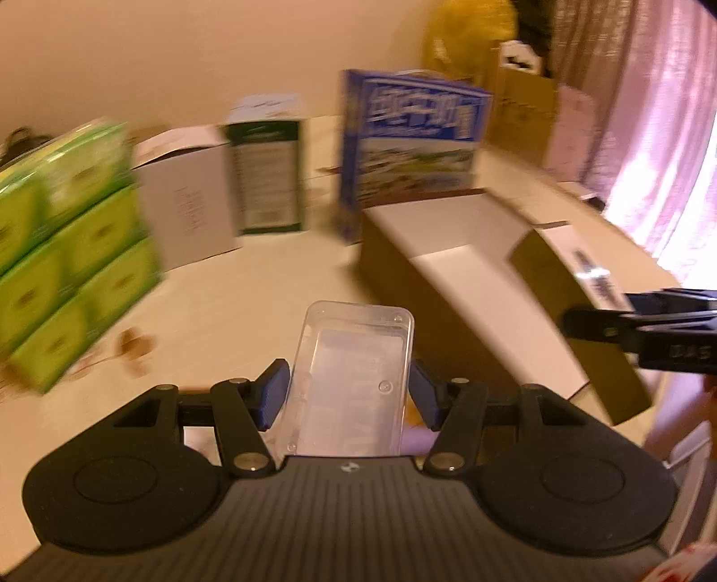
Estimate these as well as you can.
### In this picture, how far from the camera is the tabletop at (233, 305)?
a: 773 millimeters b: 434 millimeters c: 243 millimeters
b: 434 millimeters

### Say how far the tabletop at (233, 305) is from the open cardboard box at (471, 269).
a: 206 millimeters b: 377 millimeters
b: 377 millimeters

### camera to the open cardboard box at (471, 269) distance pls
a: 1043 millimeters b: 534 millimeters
b: 534 millimeters

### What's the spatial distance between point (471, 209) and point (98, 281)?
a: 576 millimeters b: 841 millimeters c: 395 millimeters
a: 576 millimeters

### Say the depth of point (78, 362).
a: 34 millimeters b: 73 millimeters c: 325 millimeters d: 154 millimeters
c: 325 millimeters

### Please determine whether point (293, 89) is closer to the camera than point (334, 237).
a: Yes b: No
b: No

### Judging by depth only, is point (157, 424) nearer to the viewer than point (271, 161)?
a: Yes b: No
a: Yes

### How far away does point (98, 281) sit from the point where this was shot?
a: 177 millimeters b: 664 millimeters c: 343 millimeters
c: 343 millimeters

